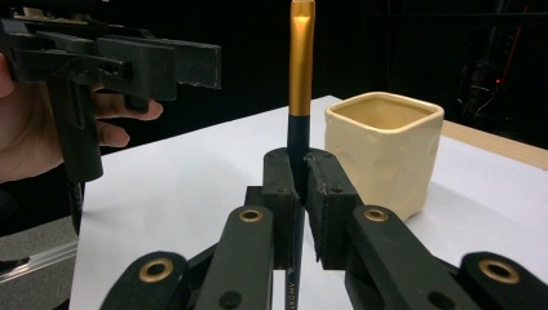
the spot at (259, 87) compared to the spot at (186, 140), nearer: the spot at (186, 140)
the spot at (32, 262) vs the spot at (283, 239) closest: the spot at (283, 239)
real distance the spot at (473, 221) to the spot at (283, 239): 27.4 cm
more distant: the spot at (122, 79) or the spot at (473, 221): the spot at (473, 221)
